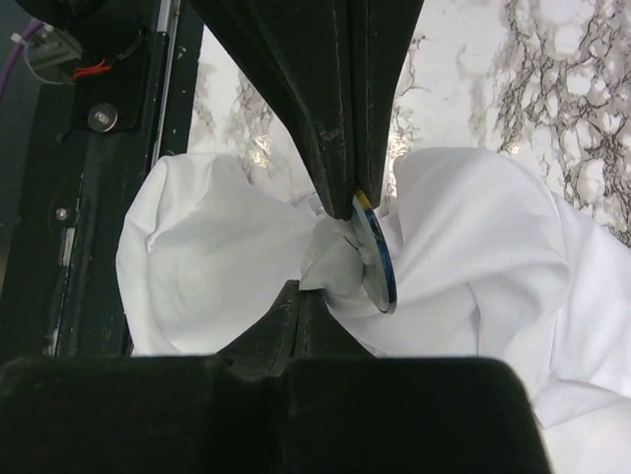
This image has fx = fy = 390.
<question>For alignment with the cloth at (x=509, y=276), is a rightward move of the end effector required?</question>
<answer>yes</answer>
<question>How much does the wrist need to advance for the fingertips to be even with the cloth at (x=509, y=276) (centimetres)?</question>
<answer>2.5</answer>
